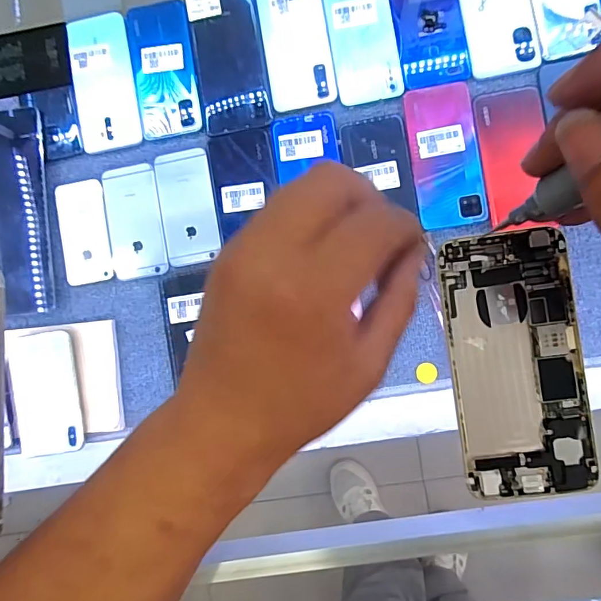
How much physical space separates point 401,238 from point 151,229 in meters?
0.433

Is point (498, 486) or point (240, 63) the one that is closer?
point (498, 486)

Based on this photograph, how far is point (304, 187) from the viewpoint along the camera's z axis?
0.186 metres

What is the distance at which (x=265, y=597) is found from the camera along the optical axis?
102.2cm

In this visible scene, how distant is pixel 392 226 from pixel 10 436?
0.555m

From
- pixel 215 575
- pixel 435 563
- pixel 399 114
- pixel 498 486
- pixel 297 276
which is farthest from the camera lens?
pixel 435 563

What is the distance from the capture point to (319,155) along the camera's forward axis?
521 mm

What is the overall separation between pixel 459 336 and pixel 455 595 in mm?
1001

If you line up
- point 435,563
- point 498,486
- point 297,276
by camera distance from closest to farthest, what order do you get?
1. point 297,276
2. point 498,486
3. point 435,563

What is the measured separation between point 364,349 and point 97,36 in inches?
22.43

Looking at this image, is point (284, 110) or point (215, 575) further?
point (284, 110)

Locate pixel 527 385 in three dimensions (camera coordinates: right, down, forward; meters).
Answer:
(0.120, 0.045, 0.233)

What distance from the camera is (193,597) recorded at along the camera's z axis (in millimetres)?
1031

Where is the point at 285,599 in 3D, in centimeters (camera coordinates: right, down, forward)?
(-3.2, 68.3, 101.7)

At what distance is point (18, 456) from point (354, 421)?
39.7 centimetres

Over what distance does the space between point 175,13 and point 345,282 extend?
0.534 meters

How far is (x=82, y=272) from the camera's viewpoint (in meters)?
0.553

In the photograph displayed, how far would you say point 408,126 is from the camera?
512 millimetres

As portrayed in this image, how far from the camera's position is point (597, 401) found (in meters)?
0.510

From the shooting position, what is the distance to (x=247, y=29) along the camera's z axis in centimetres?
54.3

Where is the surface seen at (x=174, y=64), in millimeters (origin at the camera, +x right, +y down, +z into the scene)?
(-148, -279, 547)

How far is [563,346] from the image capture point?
0.748ft
